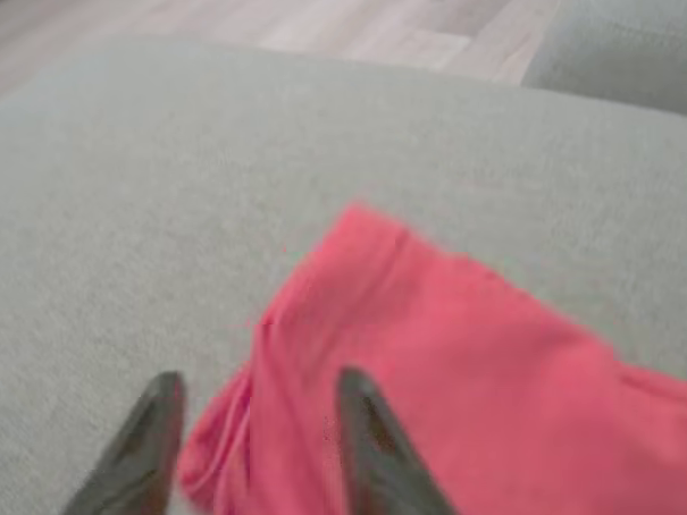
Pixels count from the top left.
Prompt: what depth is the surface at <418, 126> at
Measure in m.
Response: 0.323m

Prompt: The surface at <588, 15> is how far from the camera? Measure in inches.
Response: 21.2in

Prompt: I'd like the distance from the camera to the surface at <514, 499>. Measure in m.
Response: 0.167m

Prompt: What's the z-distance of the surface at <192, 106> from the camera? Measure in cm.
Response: 37.4cm

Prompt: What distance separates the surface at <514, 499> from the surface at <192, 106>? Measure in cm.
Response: 30.8cm

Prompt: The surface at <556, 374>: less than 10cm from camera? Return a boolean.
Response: false

